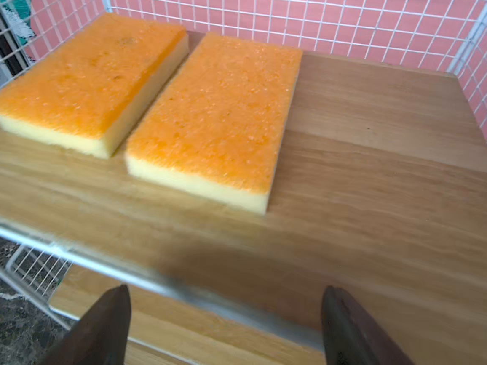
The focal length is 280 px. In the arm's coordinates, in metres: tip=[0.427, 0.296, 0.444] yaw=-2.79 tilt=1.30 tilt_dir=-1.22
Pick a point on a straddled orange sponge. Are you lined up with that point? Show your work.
Straddled orange sponge: pixel (76, 104)
Going straight down, the gripper lands at: (220, 320)
Offset right in the image ~ -0.075 m
Offset up in the image ~ 0.087 m
Image right, in the arm's axes = (cos(yaw), sin(yaw)) = (cos(-2.79), sin(-2.79)) = (-0.939, -0.344)
Image up, in the arm's axes = (-sin(yaw), cos(yaw)) = (0.344, -0.939)
Move = offset right * image right + offset up * image up = -0.075 * (-0.939, -0.344) + 0.087 * (0.344, -0.939) = (0.100, -0.056) m
New position = tip + move = (0.427, 0.296) + (0.100, -0.056) = (0.527, 0.240) m
Distance to move = sqrt(0.100**2 + (-0.056)**2) = 0.115 m
Lined up (within 0.02 m)? 0.115 >= 0.02, so no
